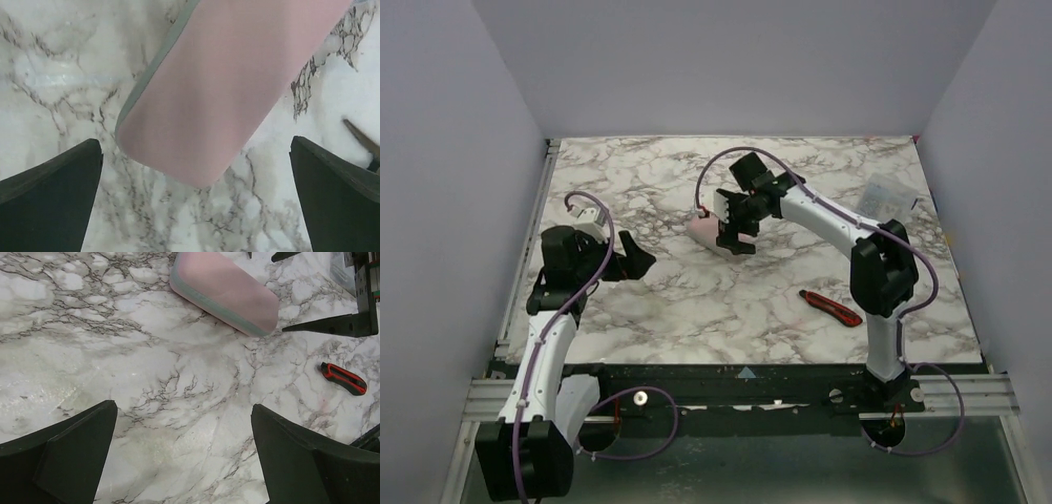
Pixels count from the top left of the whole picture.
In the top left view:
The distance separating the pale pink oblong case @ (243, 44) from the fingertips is 2 inches.
